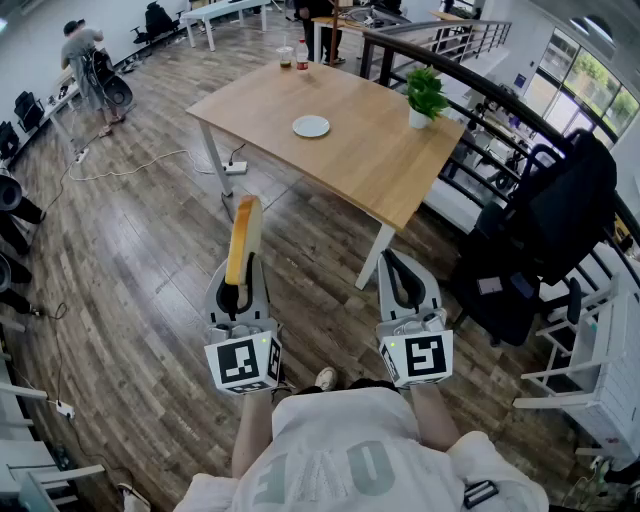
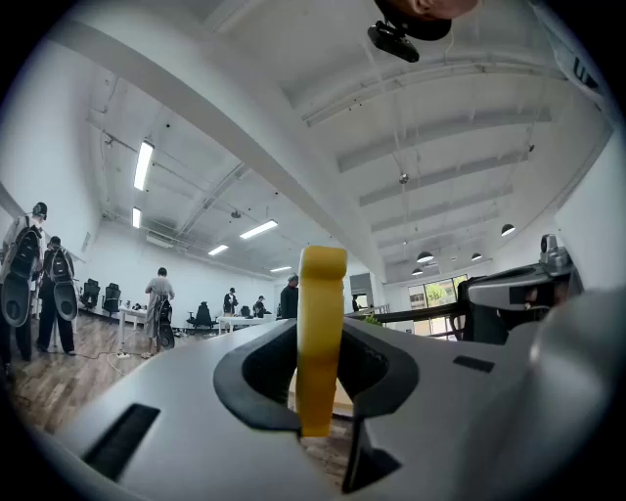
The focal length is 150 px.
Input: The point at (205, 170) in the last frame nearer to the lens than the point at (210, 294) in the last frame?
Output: Yes
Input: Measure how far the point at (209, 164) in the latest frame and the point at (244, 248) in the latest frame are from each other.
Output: 4.41 m
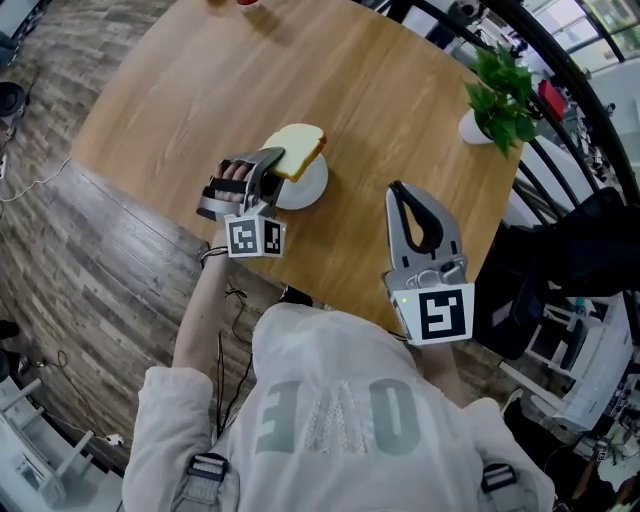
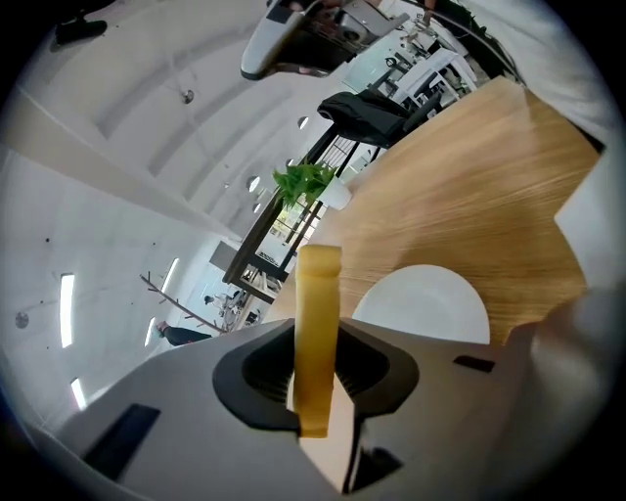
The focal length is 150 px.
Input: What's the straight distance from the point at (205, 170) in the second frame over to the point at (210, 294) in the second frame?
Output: 4.96 m
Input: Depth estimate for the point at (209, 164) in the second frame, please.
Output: 2.30 m
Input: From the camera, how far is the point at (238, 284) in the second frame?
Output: 6.40 m
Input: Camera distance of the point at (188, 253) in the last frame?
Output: 4.31 m
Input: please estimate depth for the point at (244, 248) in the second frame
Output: 6.27 m
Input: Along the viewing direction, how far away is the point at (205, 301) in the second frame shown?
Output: 5.05 m
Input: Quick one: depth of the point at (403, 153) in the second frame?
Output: 2.44 m
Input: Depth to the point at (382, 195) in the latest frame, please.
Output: 0.34 m
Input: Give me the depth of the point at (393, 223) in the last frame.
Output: 0.25 m
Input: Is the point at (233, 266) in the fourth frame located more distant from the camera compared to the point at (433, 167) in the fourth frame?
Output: Yes
